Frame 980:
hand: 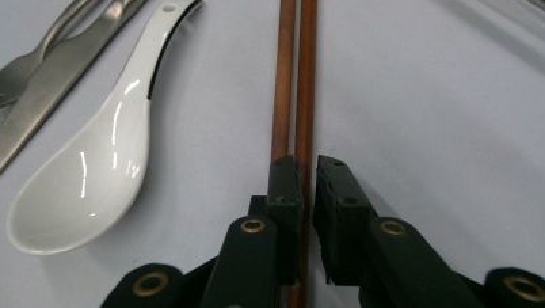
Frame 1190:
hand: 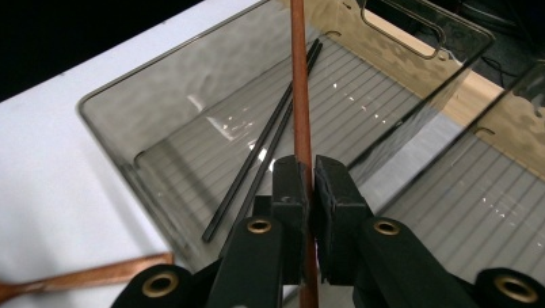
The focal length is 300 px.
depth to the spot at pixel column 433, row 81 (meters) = 0.271
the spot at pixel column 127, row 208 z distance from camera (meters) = 0.238
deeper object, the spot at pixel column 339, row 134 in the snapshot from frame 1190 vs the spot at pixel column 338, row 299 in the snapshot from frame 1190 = spot at pixel column 339, row 134 in the snapshot from frame 1190
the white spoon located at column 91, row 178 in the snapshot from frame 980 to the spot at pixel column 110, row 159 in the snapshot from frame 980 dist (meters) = 0.010
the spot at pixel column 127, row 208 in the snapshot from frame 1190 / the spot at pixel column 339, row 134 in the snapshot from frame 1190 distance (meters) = 0.188
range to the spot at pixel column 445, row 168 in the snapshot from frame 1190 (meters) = 0.241
